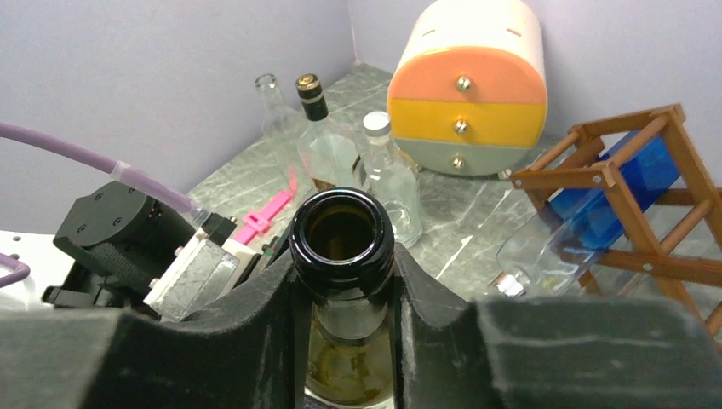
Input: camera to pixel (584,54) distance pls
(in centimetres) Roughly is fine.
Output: 57
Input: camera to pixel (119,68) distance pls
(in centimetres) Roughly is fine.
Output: 58
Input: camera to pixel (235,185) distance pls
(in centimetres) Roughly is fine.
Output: 74
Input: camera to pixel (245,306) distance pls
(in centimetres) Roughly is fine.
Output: 8
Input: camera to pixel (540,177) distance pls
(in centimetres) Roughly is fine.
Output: 41
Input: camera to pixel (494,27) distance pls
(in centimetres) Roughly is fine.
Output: 49
